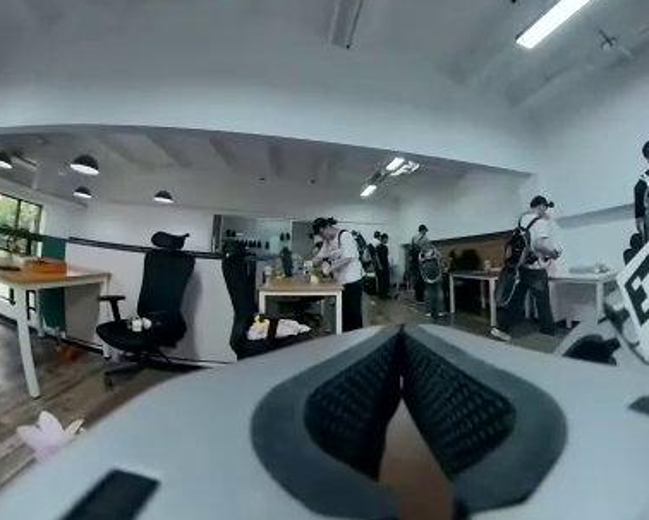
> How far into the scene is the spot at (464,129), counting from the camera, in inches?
Around 98.4 inches.
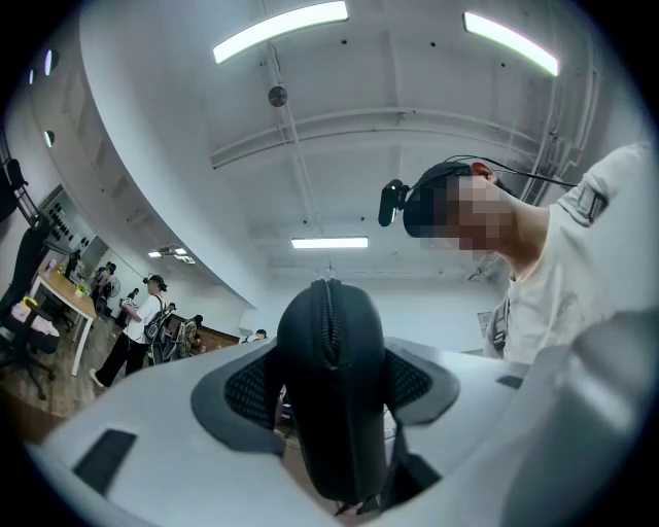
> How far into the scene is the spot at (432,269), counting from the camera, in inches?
Around 118.7 inches.
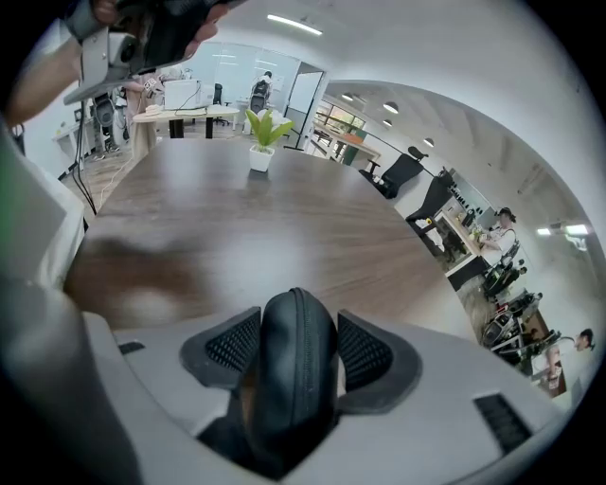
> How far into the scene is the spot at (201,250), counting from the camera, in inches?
Around 6.2 inches.
